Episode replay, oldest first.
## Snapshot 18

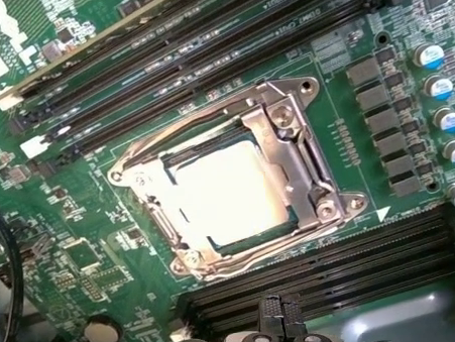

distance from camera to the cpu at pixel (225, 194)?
6.9 inches

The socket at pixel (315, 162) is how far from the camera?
6.5 inches

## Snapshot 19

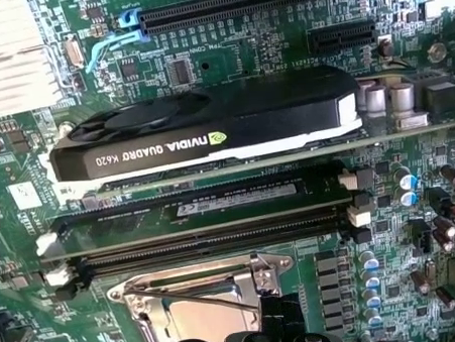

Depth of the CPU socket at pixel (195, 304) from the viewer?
8.4 inches

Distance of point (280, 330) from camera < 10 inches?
yes

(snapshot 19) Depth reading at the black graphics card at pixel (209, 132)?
4.3 inches

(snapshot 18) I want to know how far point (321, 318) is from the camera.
7.9 inches

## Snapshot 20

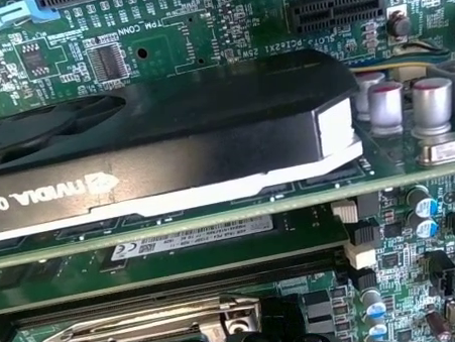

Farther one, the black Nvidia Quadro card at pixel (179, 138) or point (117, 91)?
point (117, 91)

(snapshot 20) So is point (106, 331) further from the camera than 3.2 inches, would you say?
yes

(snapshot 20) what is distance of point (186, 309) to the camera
6.4 inches

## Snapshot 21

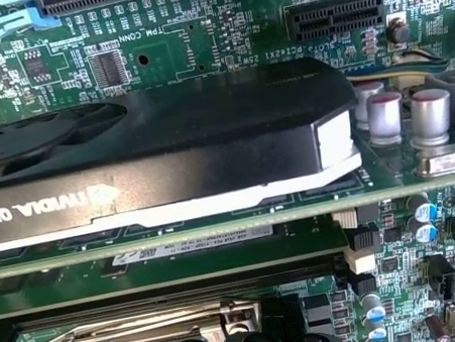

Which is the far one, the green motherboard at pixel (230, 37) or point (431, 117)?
the green motherboard at pixel (230, 37)

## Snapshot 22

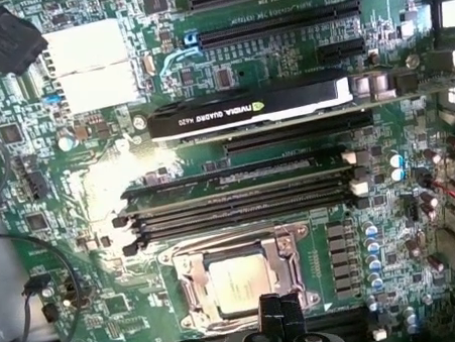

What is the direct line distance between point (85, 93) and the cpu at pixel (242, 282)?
6.1 inches

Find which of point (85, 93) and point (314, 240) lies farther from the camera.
point (314, 240)

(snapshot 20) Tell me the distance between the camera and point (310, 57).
3.4 inches

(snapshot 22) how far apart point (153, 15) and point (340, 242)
7.1 inches

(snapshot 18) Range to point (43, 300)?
9.0 inches

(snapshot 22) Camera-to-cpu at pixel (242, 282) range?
10.6 inches

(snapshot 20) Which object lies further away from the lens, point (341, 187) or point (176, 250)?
point (176, 250)

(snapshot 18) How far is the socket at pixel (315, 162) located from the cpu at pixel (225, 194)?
1.6 inches

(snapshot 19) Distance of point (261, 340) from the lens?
4.2 inches

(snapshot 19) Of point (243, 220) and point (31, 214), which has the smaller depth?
point (243, 220)

